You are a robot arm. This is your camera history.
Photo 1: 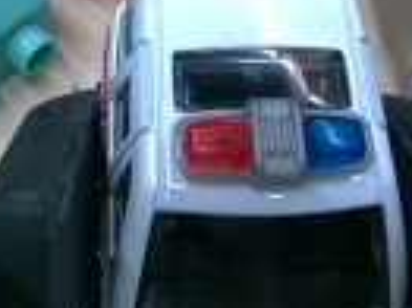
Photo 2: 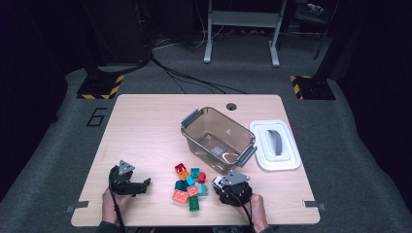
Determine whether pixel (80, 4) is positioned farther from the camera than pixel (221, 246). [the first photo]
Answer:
yes
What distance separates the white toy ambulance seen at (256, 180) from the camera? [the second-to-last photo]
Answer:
roughly 7.8 centimeters
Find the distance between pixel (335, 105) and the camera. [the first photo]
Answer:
roughly 8.2 centimeters
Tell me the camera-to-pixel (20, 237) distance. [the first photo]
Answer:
roughly 6.8 centimeters
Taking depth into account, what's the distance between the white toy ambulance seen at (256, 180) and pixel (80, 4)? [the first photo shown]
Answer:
roughly 8.4 centimeters
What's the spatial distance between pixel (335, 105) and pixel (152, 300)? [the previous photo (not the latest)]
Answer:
roughly 3.1 centimeters
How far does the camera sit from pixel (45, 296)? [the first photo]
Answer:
roughly 7.0 centimeters
